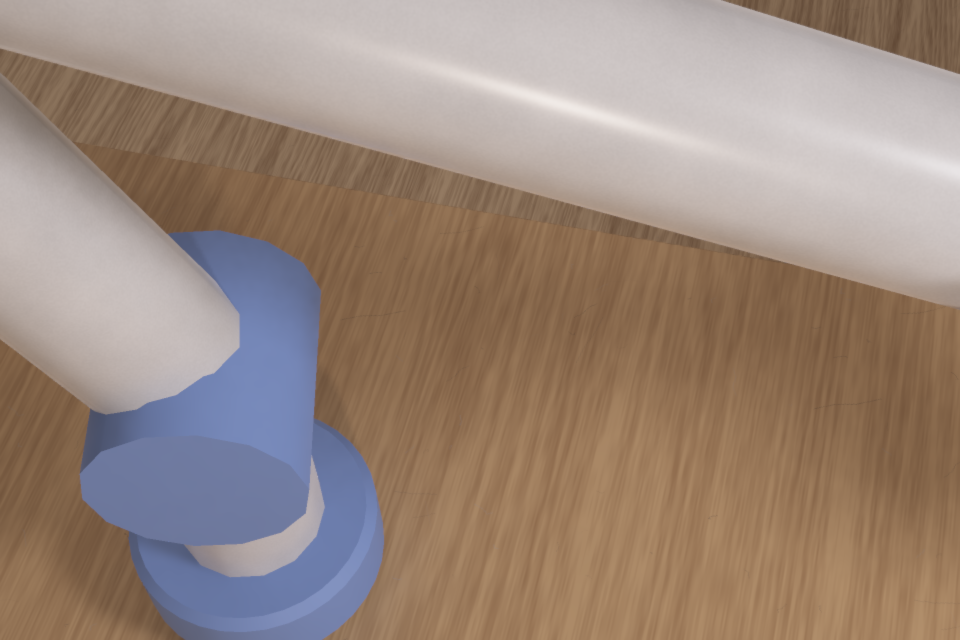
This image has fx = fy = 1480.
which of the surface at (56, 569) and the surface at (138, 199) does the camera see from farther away The surface at (138, 199)
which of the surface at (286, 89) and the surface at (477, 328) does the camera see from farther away The surface at (477, 328)
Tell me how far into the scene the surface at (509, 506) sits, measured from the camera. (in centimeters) 63.2 cm
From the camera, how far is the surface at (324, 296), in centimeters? 70.2 cm
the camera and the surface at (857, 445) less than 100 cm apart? Yes
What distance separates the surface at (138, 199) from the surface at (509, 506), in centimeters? 25.7 cm
